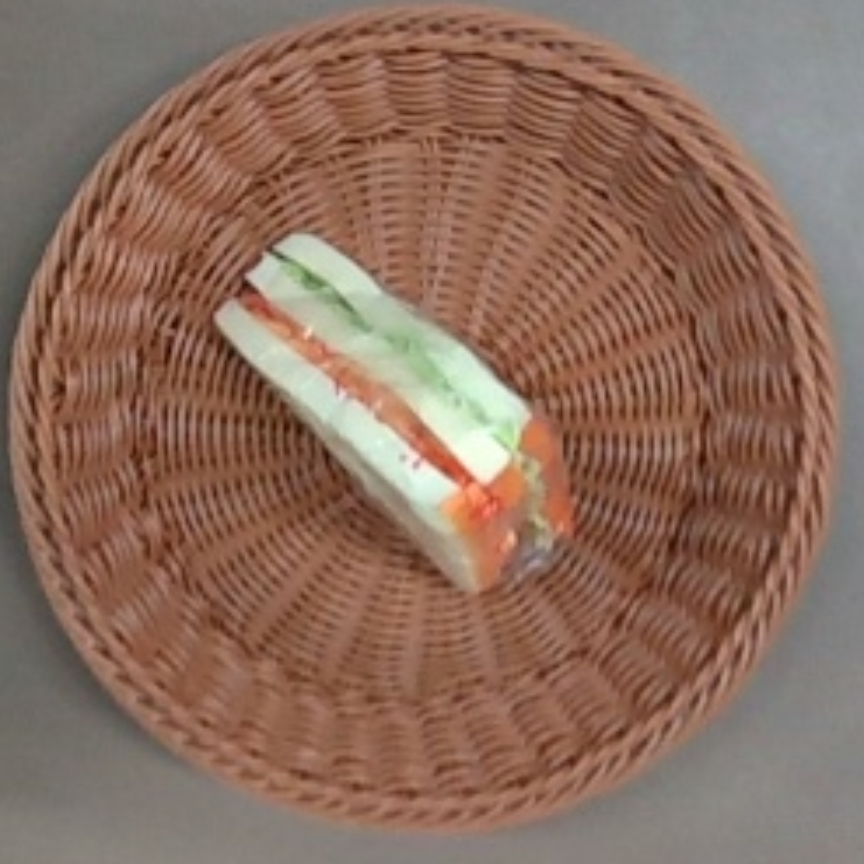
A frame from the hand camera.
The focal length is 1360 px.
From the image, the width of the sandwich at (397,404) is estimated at 5.3 centimeters.
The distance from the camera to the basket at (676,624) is 51.7 centimeters.
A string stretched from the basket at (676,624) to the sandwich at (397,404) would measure 15.8 centimeters.
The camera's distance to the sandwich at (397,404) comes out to 43.2 centimeters.
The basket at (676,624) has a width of 29.3 centimeters.
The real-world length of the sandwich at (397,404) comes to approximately 15.0 centimeters.
